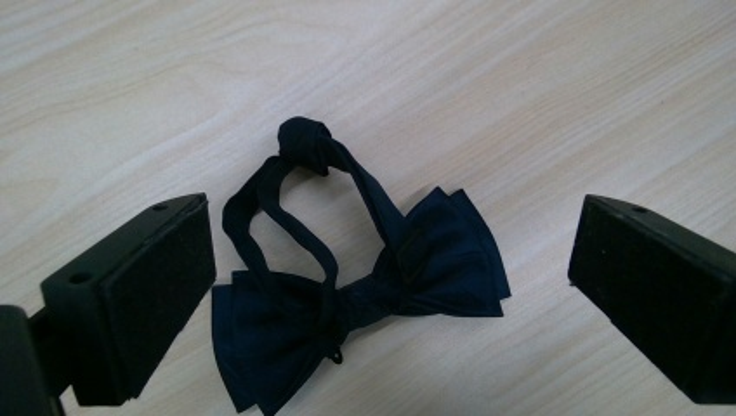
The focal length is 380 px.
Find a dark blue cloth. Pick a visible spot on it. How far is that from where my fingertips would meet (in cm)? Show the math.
Where the fingertips would meet: pixel (384, 191), depth ~ 10.8 cm
Dark blue cloth: pixel (285, 318), depth ~ 14.3 cm
Ahead = object depth - fingertip depth = 14.3 - 10.8 = 3.5 cm
Right of the fingertips ~ -3.6 cm
Down from the fingertips ~ 4.6 cm
Distance = sqrt(ahead**2 + right**2 + down**2) = sqrt(3.5**2 + (-3.6)**2 + 4.6**2) = 6.8 cm
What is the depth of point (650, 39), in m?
0.177
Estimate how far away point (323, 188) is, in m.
0.161
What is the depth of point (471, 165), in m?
0.165
